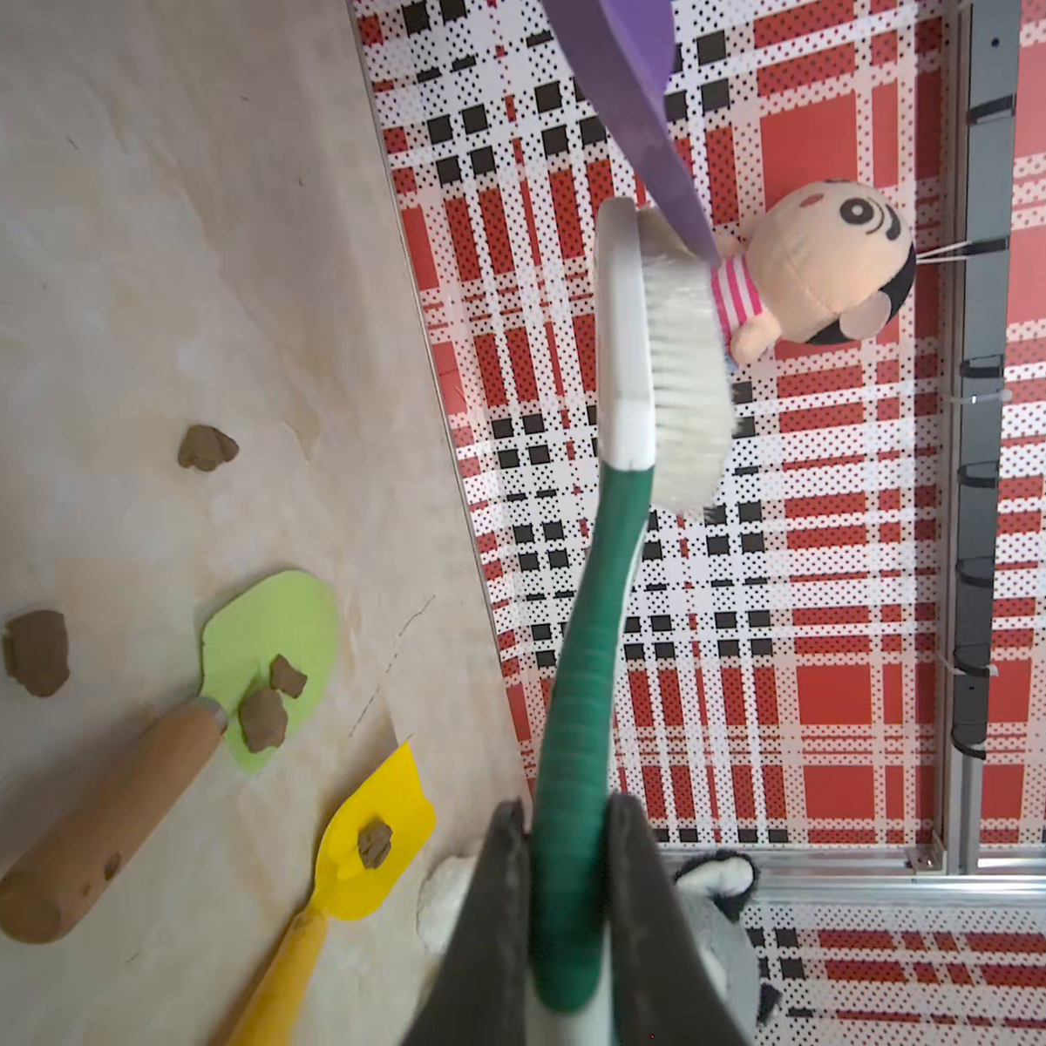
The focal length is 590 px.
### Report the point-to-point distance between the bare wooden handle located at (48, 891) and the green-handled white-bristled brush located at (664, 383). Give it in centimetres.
About 20.3 centimetres.

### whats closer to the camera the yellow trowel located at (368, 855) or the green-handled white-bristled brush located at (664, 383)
The closer one is the green-handled white-bristled brush.

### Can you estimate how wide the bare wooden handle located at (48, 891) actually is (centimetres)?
Something like 2.2 centimetres.

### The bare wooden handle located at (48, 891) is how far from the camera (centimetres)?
Around 15.7 centimetres.

